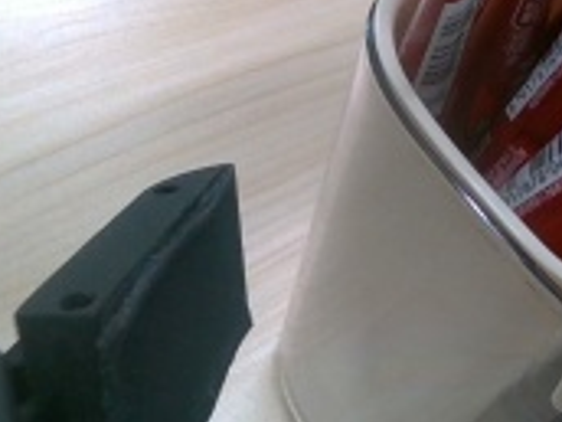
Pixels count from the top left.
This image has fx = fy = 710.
Q1. Quick one: depth of the spot at (259, 292)? Reply in plain English.
A1. About 9.7 in.

Q2. Between the spot at (236, 377) and the spot at (279, 21), what's closest to the camera? Reply in plain English.
A2. The spot at (236, 377) is closer.

Q3. Give the depth of the spot at (400, 165) relative to the camera. Reply in plain English.
A3. It's about 4.7 in away.

Q4. I'd like the distance from the camera to the spot at (504, 240). Reply in plain English.
A4. About 4.0 in from the camera.

